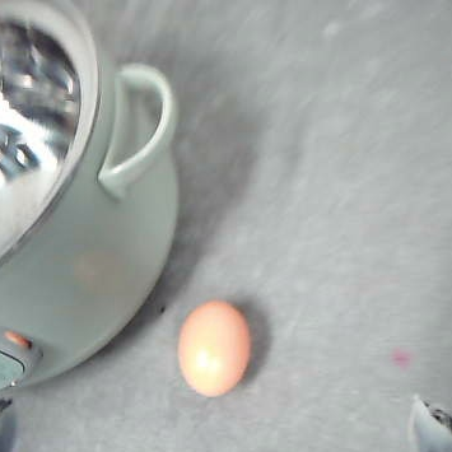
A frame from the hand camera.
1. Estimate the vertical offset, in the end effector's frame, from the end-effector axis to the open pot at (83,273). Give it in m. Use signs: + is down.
+0.025
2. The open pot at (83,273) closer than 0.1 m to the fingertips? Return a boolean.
False
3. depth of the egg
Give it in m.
0.332
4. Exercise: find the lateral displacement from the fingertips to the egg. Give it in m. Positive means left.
+0.006
